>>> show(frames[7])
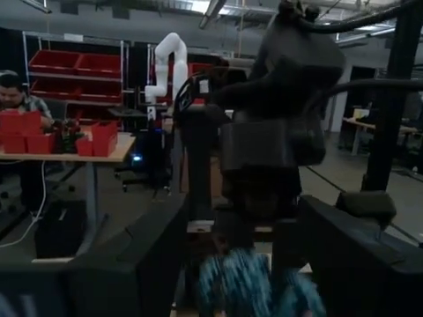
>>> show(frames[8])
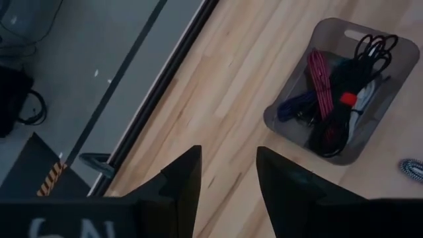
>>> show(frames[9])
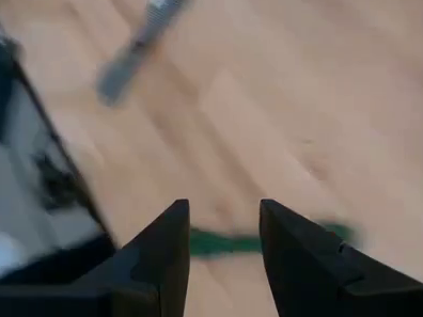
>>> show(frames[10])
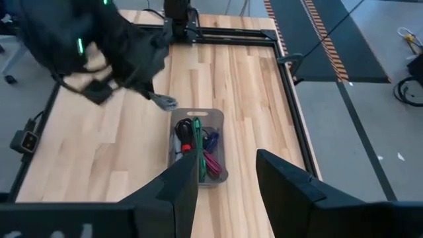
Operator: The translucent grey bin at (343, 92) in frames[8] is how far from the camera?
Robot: ~32 cm.
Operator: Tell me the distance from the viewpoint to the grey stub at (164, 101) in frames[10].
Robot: ~41 cm.
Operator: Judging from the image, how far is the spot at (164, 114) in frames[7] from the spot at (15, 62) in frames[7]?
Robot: ~332 cm.
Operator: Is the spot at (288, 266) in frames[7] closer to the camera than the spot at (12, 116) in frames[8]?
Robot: Yes.
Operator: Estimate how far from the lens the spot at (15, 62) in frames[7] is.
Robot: ~416 cm.
